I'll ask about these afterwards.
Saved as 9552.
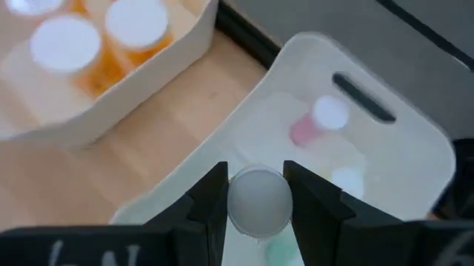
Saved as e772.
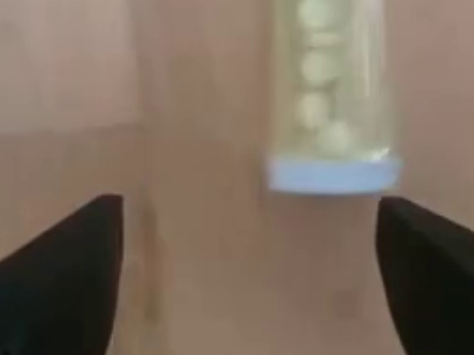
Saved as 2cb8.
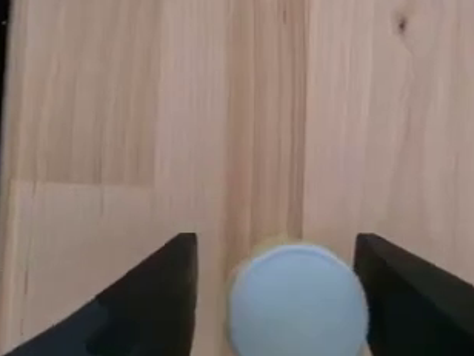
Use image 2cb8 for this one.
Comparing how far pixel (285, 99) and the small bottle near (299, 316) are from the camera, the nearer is the small bottle near (299, 316).
